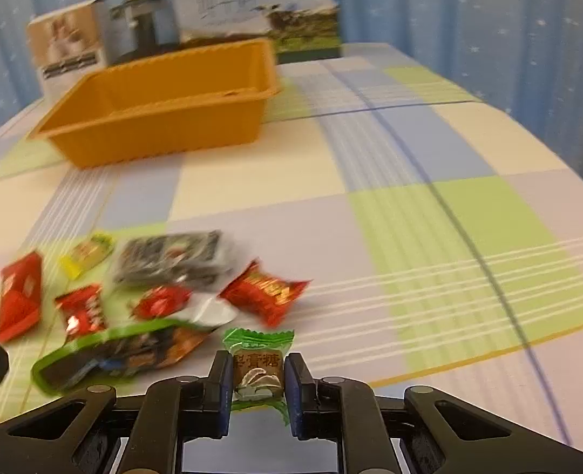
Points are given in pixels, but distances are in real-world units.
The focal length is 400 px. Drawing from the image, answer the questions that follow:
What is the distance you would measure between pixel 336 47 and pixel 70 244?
57.0cm

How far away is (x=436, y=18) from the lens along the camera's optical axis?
2.504ft

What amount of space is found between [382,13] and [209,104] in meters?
0.642

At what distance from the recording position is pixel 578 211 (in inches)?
11.37

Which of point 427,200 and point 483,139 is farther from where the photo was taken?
point 483,139

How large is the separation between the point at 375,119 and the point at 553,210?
0.742 ft

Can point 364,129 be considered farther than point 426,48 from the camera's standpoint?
No

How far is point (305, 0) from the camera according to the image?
61.2cm

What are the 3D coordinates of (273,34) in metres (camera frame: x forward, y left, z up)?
(0.642, 0.026, 0.354)

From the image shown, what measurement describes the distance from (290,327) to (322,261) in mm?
59

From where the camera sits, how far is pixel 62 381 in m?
0.174

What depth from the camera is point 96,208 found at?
349 mm

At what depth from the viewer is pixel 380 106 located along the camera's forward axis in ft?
1.568

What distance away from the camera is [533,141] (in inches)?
15.46

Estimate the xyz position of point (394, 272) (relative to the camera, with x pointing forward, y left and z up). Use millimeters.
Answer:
(254, -66, -22)

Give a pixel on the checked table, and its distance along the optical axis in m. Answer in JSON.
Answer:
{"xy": [447, 227], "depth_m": 0.285}

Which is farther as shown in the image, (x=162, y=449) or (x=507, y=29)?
(x=507, y=29)

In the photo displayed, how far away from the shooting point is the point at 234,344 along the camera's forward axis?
0.476 feet

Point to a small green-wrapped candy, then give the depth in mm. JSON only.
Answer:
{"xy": [257, 362], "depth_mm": 135}
